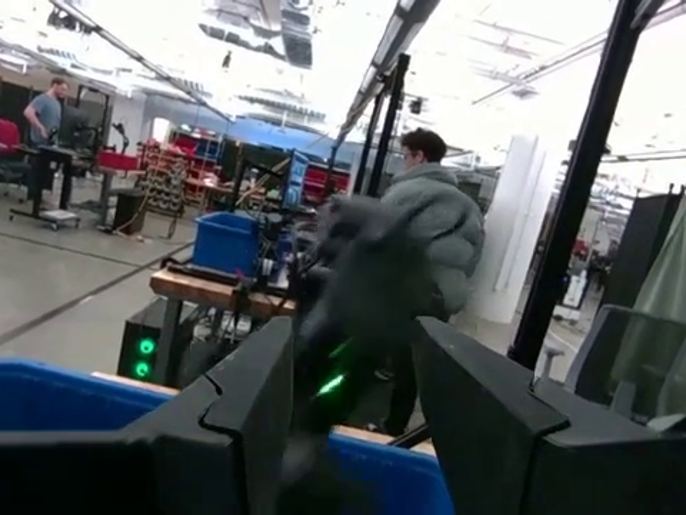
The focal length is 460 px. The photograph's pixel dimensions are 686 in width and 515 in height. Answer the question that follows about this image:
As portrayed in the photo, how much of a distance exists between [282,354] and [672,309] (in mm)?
3258

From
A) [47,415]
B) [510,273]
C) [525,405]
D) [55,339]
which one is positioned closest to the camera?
[525,405]

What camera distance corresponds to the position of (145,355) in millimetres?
2145

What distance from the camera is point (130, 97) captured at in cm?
546.7

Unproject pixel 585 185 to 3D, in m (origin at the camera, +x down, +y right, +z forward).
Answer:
(-0.109, 0.365, 0.716)

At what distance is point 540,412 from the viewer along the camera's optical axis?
64 mm

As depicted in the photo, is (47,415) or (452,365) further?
(47,415)

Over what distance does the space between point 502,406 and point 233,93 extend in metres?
5.886

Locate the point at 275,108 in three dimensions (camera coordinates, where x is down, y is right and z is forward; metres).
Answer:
(-1.782, -0.815, 5.506)

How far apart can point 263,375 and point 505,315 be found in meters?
5.137

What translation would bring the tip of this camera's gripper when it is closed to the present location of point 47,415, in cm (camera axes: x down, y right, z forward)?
(16.2, -34.4, 40.1)

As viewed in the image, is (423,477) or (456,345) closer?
(456,345)

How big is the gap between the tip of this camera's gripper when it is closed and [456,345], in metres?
0.028

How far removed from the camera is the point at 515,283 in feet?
15.880

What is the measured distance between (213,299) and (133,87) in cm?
471.6

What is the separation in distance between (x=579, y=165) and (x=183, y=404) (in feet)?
2.517

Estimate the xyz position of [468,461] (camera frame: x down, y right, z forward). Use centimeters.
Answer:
(3.5, 2.1, 7.9)

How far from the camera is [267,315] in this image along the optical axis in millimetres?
1798

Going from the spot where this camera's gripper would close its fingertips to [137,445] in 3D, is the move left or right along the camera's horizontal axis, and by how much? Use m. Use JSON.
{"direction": "left", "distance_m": 0.020}

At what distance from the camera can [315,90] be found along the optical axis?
549.8cm

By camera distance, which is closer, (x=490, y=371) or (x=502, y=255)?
(x=490, y=371)

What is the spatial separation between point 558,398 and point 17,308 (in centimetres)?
374.6

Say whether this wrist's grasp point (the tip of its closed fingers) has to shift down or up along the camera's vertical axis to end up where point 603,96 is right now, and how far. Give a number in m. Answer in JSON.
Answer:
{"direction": "up", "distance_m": 0.255}

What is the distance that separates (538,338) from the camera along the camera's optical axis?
30.12 inches

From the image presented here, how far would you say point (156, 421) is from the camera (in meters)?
0.059

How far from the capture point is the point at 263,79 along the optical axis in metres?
5.439

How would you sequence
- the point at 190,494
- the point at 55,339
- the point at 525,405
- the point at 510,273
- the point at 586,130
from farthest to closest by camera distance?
the point at 510,273, the point at 55,339, the point at 586,130, the point at 525,405, the point at 190,494
